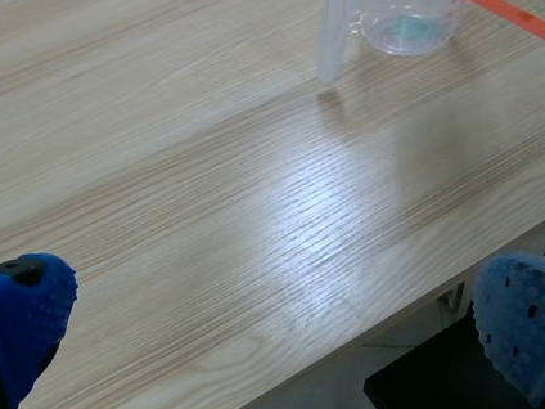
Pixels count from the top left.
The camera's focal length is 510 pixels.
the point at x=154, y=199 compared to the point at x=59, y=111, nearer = The point at x=154, y=199.
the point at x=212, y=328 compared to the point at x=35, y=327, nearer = The point at x=35, y=327.
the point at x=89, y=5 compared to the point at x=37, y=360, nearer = The point at x=37, y=360.
